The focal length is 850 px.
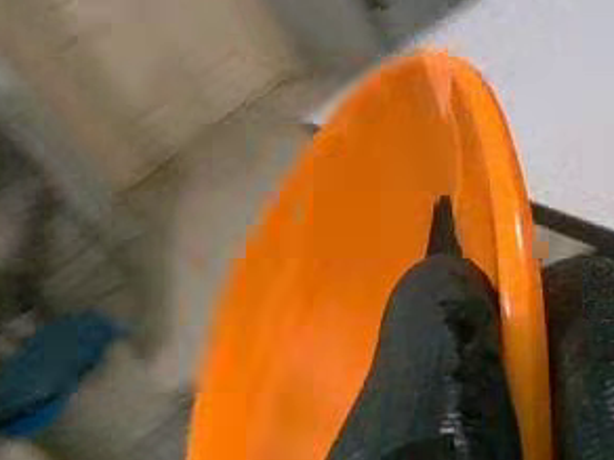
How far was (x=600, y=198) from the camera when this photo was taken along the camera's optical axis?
0.373m

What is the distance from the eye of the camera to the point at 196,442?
9.37 inches

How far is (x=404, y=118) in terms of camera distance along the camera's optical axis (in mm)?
166

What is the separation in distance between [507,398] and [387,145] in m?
0.116

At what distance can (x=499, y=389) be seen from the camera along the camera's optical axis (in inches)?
2.62

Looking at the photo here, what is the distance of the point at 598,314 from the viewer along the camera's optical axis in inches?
2.93

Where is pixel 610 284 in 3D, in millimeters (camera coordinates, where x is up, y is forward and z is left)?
(-5, 80, -30)

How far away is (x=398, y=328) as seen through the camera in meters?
0.076

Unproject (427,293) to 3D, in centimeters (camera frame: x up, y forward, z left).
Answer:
(-0.6, 7.7, -1.1)

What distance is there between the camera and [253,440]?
0.231 meters

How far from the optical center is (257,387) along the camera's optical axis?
232 millimetres

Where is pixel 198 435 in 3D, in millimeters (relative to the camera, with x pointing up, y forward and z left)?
(-55, 238, 28)

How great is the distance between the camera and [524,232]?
0.084 metres
